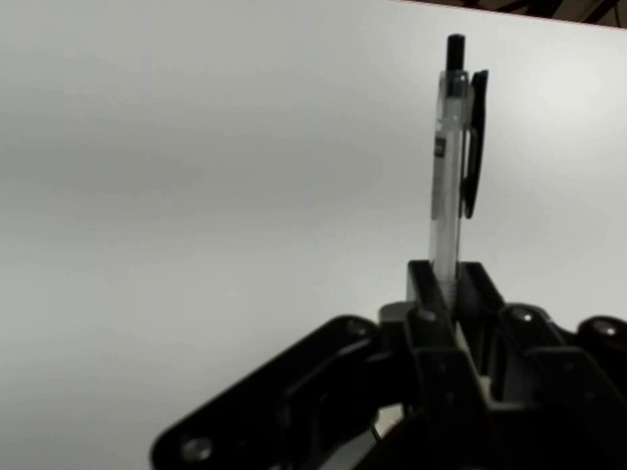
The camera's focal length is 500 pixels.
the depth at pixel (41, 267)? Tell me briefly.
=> 368 millimetres.
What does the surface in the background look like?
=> It is a plain, smooth, whitish-grey surface.
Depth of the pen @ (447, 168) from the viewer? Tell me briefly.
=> Roughly 163 millimetres.
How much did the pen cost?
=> Can't tell from the photo.
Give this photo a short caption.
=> Black robot gripper holding a clear pen
